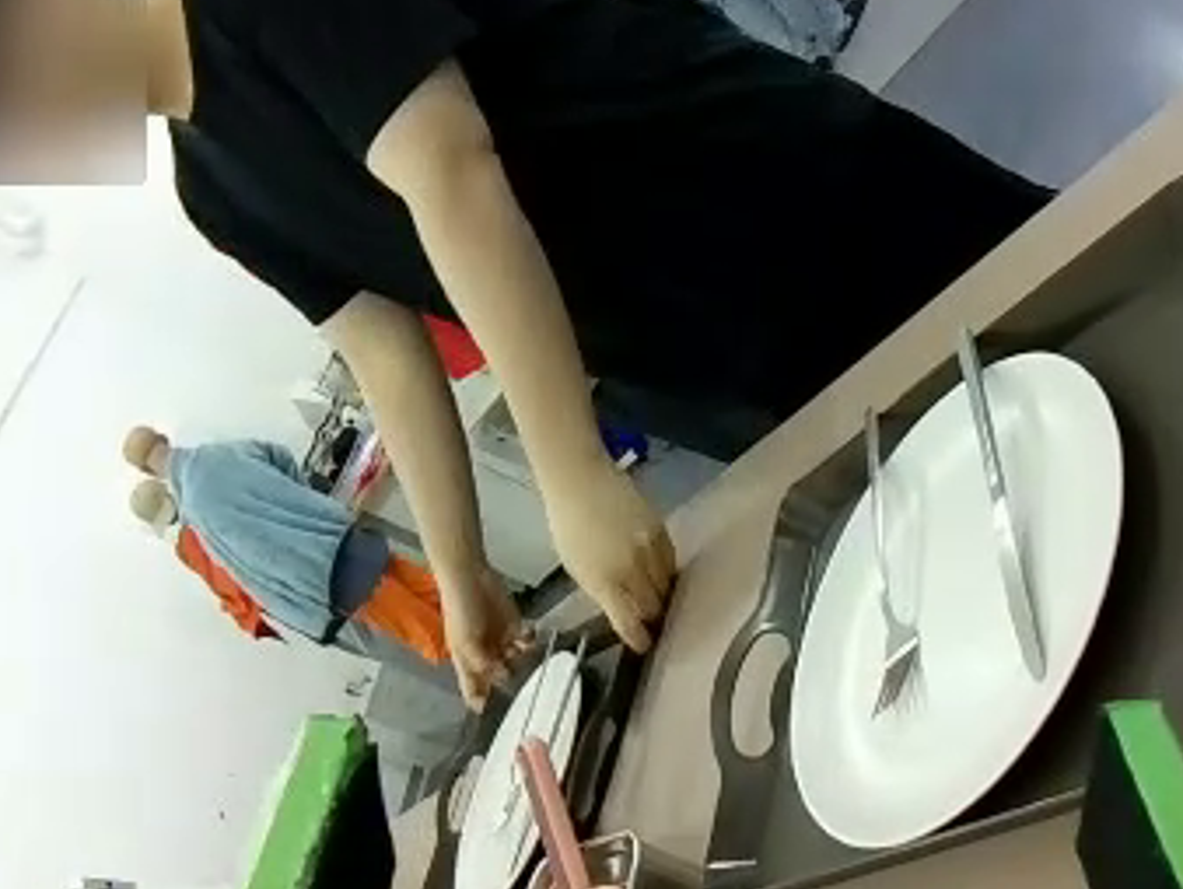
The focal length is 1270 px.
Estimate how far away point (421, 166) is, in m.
0.923
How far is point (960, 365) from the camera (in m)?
0.657
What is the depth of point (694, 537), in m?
1.038
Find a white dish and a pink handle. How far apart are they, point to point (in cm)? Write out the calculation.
White dish: at (887, 778), depth ≈ 58.4 cm
Pink handle: at (561, 824), depth ≈ 77.4 cm
Offset across the image ≈ 20.9 cm
Depth offset = 77.4 − 58.4 = 19.0 cm
Straight-line distance = √(offset across the image² + depth offset²) = √(20.9² + 19.0²) = 28.2 cm
